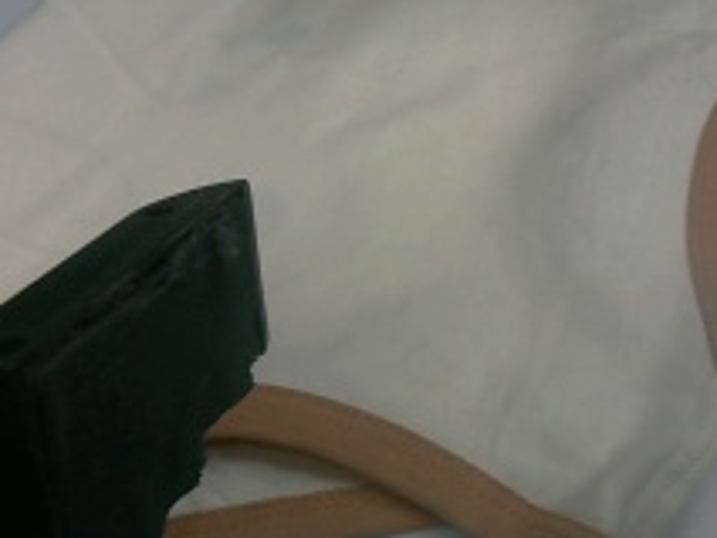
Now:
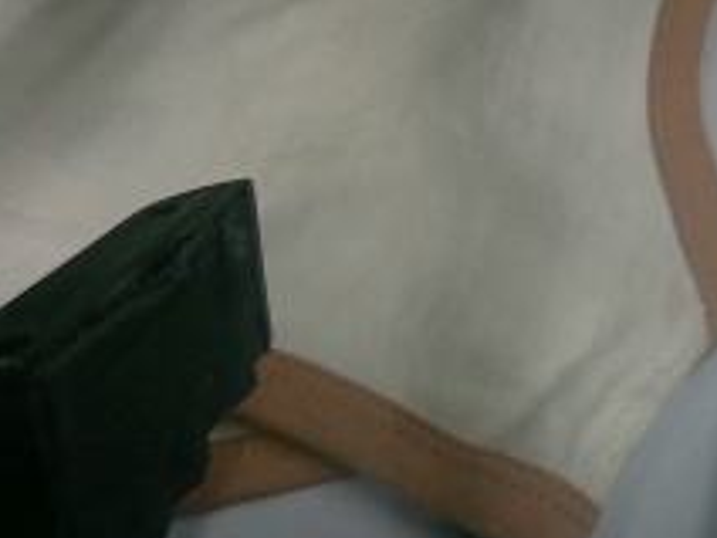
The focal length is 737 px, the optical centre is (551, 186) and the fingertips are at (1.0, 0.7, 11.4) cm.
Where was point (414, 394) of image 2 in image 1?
[496, 463]
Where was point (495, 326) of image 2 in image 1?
[561, 413]
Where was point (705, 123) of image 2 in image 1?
out of view
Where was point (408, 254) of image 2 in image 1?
[490, 346]
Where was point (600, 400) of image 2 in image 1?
[644, 481]
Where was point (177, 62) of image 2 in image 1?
[293, 163]
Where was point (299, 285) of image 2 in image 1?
[402, 367]
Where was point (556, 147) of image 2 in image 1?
[613, 264]
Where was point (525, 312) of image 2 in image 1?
[586, 403]
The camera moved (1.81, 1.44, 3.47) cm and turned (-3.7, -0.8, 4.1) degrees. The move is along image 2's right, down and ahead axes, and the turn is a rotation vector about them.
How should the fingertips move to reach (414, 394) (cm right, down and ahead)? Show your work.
In image 1: (496, 463)
Lens distortion: small
With the camera's turn undone = (496, 463) rotated by (3.7, 0.8, -4.1) degrees = (525, 413)
Parallax in x = 525 − 414 = 111 px
Pixels from centre = 525 − 551 = -26 px
Depth = (focal length × move right − pixels from centre × move ahead) ÷ parallax = (737 × 1.81 − (-26) × 3.47) ÷ 111 = (1333.97 − (-90.22)) ÷ 111 = 1424.19 ÷ 111 = 12.8 cm
Right of the camera = (x − centre x) × depth ÷ focal length = (414 − 551) × 12.8 ÷ 737 = -2.4 cm
Down from the camera = (y − centre y) × depth ÷ focal length = (394 − 186) × 12.8 ÷ 737 = 3.6 cm
Offset = (right, down, depth) − fingertips = (-2.4, 3.6, 12.8) − (1.0, 0.7, 11.4) = (-3.4, 2.9, 1.4) cm
Would closing now pinch that exact spot? no
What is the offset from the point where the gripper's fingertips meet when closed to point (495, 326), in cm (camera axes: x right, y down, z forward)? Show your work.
In image 1: (561, 413)
Lens distortion: small
With the camera's turn undone = (561, 413) rotated by (3.7, 0.8, -4.1) degrees = (585, 360)
Parallax in x = 585 − 495 = 90 px
Pixels from centre = 585 − 551 = 34 px
Depth = (focal length × move right − pixels from centre × move ahead) ÷ parallax = (737 × 1.81 − 34 × 3.47) ÷ 90 = (1333.97 − 117.98) ÷ 90 = 1215.99 ÷ 90 = 13.5 cm
Right of the camera = (x − centre x) × depth ÷ focal length = (495 − 551) × 13.5 ÷ 737 = -1.0 cm
Down from the camera = (y − centre y) × depth ÷ focal length = (326 − 186) × 13.5 ÷ 737 = 2.6 cm
Offset = (right, down, depth) − fingertips = (-1.0, 2.6, 13.5) − (1.0, 0.7, 11.4) = (-2.0, 1.9, 2.1) cm
Would closing now pinch that exact spot? no
